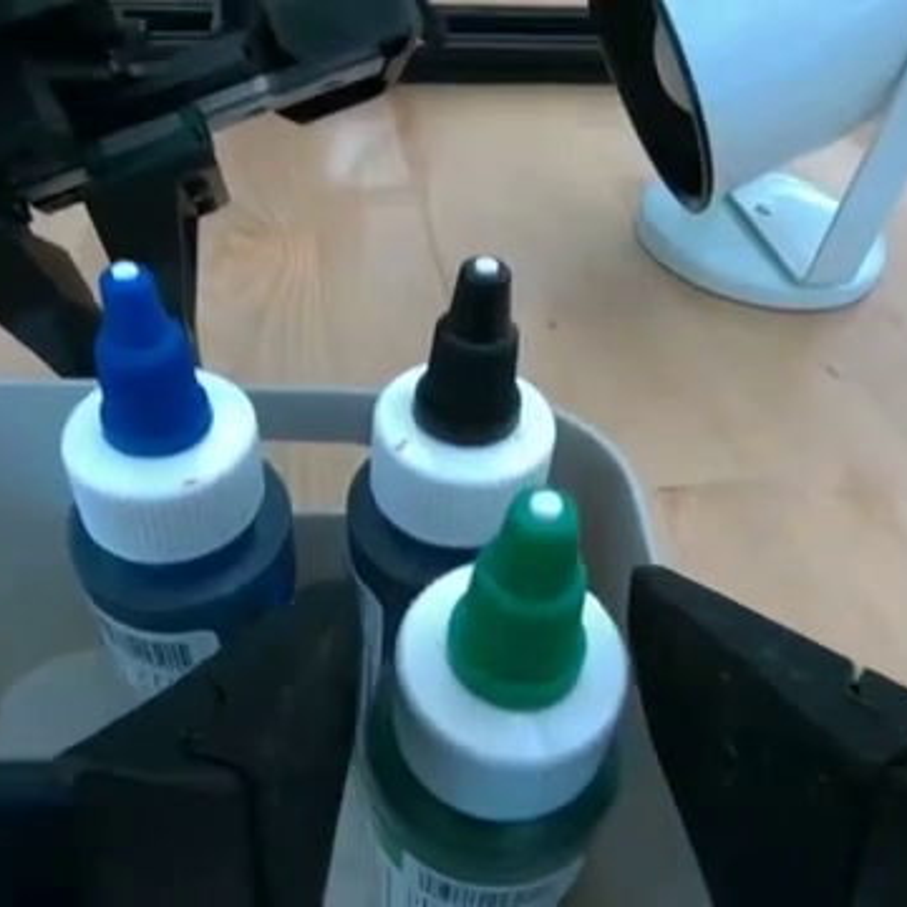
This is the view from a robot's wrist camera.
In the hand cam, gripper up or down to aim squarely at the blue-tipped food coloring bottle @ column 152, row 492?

up

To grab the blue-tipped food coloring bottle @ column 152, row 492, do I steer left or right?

left

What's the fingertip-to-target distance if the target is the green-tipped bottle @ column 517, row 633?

2.8 cm

